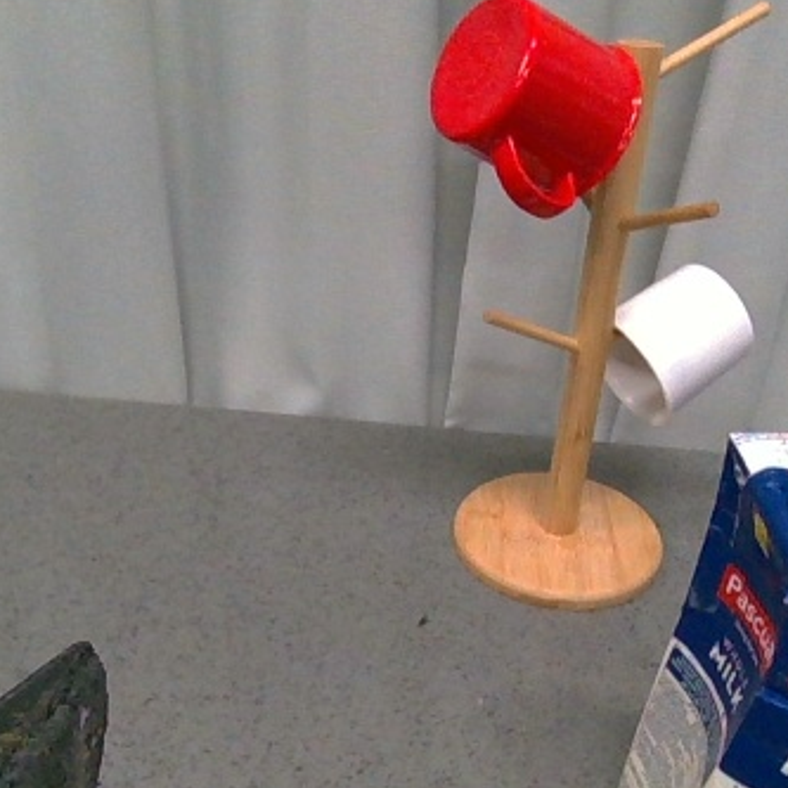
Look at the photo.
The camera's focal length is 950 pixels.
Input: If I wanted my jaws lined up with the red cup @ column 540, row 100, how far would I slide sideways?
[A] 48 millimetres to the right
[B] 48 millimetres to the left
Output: [A] 48 millimetres to the right
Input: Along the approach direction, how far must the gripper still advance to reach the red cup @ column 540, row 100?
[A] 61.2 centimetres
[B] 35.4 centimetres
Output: [B] 35.4 centimetres
